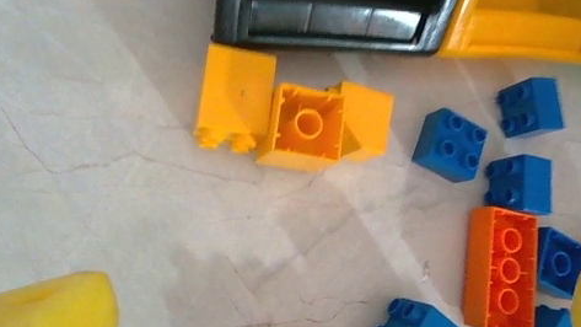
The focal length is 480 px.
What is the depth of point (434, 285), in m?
0.264
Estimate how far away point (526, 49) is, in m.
0.284
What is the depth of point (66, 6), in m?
0.229
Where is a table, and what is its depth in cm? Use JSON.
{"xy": [76, 63], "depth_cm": 22.5}
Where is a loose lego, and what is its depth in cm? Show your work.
Location: (499, 266)
Opposite edges: (465, 268), (536, 273)
Apparent size = √((536 − 465)² + (273 − 268)²) = 71 px
Real size ≈ 3.8 cm
Depth = focal length × real size ÷ apparent size = 480 × 3.8 ÷ 71 = 25.7 cm
